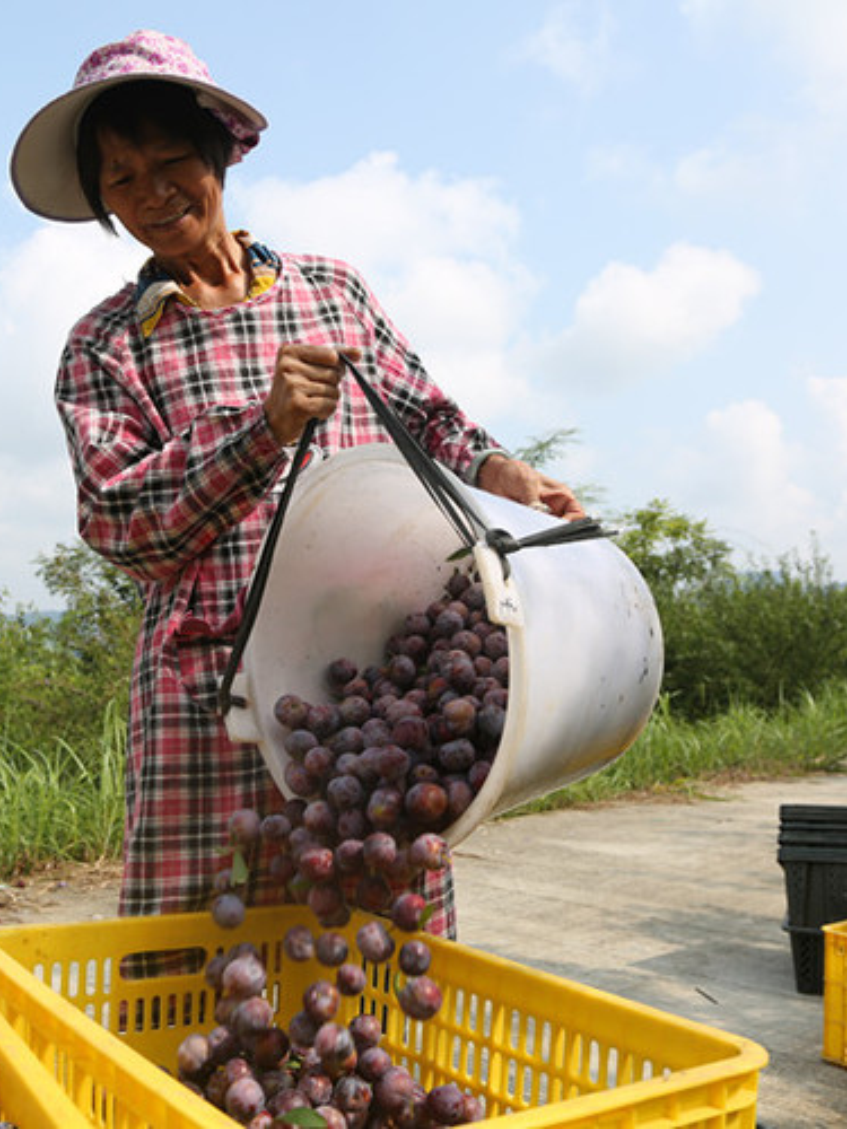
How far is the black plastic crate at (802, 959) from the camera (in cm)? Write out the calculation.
Edges: (803, 926), (815, 996)
Real span: about 17.8 cm
Span in pixels = sqrt((815 - 803)^2 + (996 - 926)^2) = 71 px
Focal length: about 1220 px
Depth = focal length * real span / span in pixels = 1220 * 17.8 / 71 = 305.9 cm
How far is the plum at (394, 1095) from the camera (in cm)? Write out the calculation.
Edges: (397, 1065), (398, 1125)
Real span: about 6.2 cm
Span in pixels = sqrt((398 - 397)^2 + (1125 - 1065)^2) = 60 px
Depth = focal length * real span / span in pixels = 1220 * 6.2 / 60 = 126.1 cm
